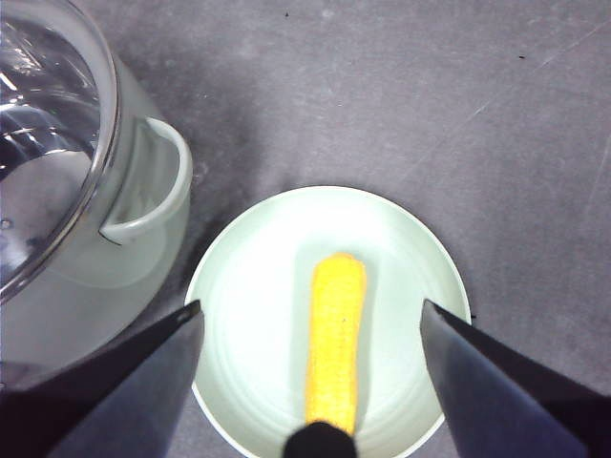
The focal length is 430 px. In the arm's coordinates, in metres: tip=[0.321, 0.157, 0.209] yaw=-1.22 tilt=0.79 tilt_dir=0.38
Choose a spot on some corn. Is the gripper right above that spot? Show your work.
Corn: pixel (334, 334)
Where the gripper would land: (317, 367)
Error right in the image ≈ 0.012 m
Error up in the image ≈ 0.020 m
Image right, in the arm's axes = (cos(yaw), sin(yaw)) = (cos(-1.22), sin(-1.22)) = (0.344, -0.939)
Image up, in the arm's axes = (-sin(yaw), cos(yaw)) = (0.939, 0.344)
Move = error right * image right + error up * image up = 0.012 * (0.344, -0.939) + 0.020 * (0.939, 0.344) = (0.023, -0.004) m
Target = tip + move = (0.321, 0.157) + (0.023, -0.004) = (0.344, 0.153) m
Distance to move = sqrt(0.023^2 + (-0.004)^2) = 0.023 m
Lined up (within 0.02 m)? 0.023 >= 0.02, so no
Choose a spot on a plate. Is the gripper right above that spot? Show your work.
Plate: pixel (249, 306)
Where the gripper would land: (317, 367)
Error right in the image ≈ -0.052 m
Error up in the image ≈ 0.047 m
Image right, in the arm's axes = (cos(yaw), sin(yaw)) = (cos(-1.22), sin(-1.22)) = (0.344, -0.939)
Image up, in the arm's axes = (-sin(yaw), cos(yaw)) = (0.939, 0.344)
Move = error right * image right + error up * image up = -0.052 * (0.344, -0.939) + 0.047 * (0.939, 0.344) = (0.026, 0.065) m
Target = tip + move = (0.321, 0.157) + (0.026, 0.065) = (0.347, 0.222) m
Distance to move = sqrt(0.026^2 + 0.065^2) = 0.070 m
Lined up (within 0.02 m)? 0.070 >= 0.02, so no
